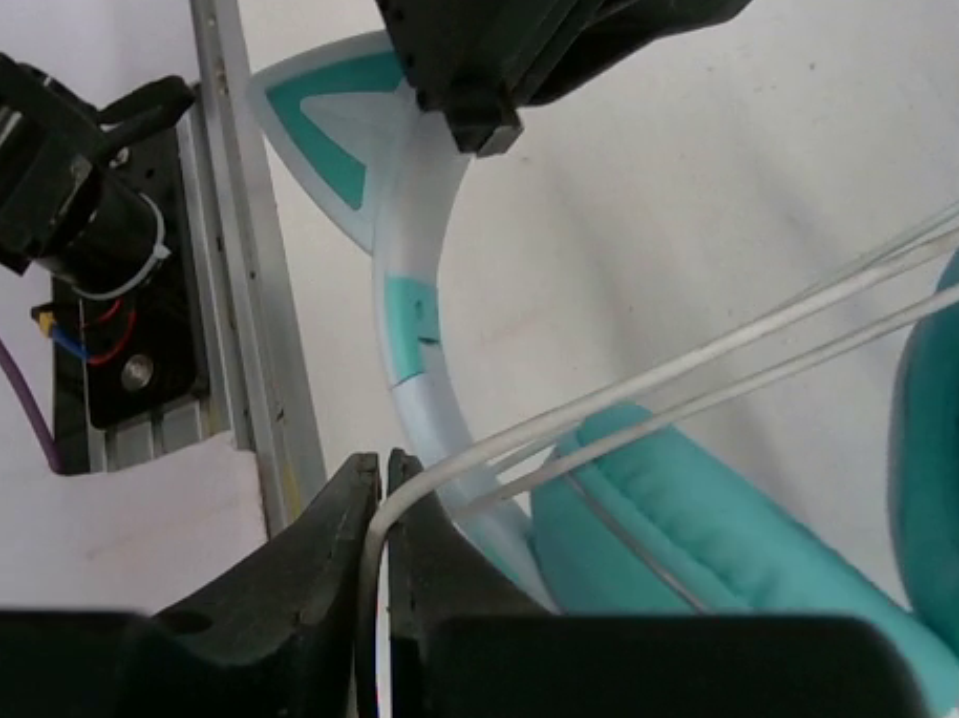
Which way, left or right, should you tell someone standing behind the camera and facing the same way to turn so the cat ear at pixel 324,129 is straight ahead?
Left

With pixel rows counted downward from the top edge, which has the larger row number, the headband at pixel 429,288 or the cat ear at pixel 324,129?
The headband

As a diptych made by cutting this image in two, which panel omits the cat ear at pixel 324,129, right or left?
Right

